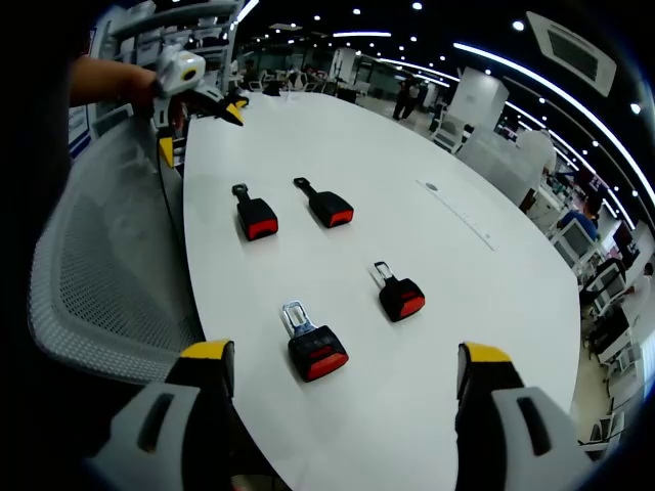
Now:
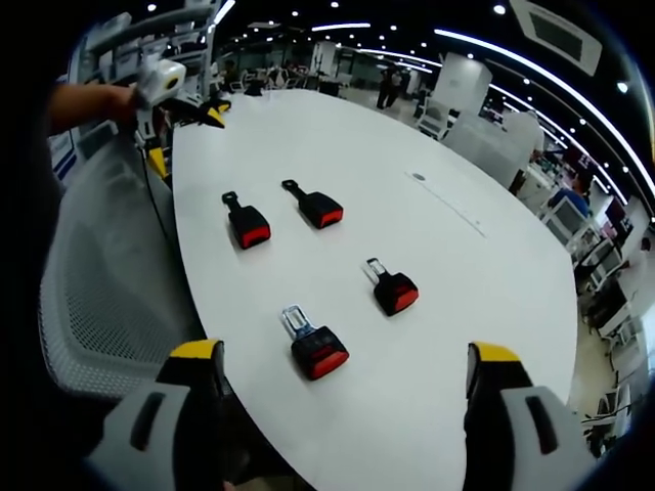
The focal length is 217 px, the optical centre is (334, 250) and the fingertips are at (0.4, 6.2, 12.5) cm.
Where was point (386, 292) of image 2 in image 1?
[392, 296]
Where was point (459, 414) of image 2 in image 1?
[450, 419]
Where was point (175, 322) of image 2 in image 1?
[173, 311]
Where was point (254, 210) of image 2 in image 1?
[263, 203]
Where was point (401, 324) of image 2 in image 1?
[405, 332]
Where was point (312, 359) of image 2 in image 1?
[309, 359]
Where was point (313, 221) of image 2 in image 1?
[322, 220]
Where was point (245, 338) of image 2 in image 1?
[242, 333]
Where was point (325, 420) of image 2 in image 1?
[318, 425]
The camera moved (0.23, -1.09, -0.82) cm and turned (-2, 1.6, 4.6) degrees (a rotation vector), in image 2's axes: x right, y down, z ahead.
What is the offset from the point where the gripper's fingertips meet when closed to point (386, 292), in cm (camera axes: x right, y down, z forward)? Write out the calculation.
Match in image 1: (392, 296)
Lens distortion: small
With the camera's turn undone = (392, 296) rotated by (2, -1.6, -4.6) degrees = (388, 283)
Parallax in y = 283 - 292 = -9 px, too small to triangulate
Depth by eye ≈ 26.9 cm
Right of the camera ≈ 6.6 cm
Down from the camera ≈ 5.4 cm
From the fingertips = (right, down, depth) - fingertips = (6.6, 5.4, 26.9) - (0.4, 6.2, 12.5) = (6.2, -0.8, 14.4) cm
Would closing now pinch that exact spot? no
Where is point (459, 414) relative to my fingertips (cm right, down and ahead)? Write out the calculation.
Match in image 1: (450, 419)
Lens distortion: too large to triangulate
Depth by eye ≈ 18.1 cm
Right of the camera ≈ 15.8 cm
Down from the camera ≈ 21.0 cm
From the fingertips = (right, down, depth) - fingertips = (15.8, 21.0, 18.1) - (0.4, 6.2, 12.5) = (15.4, 14.8, 5.6) cm
Would closing now pinch that exact spot? no
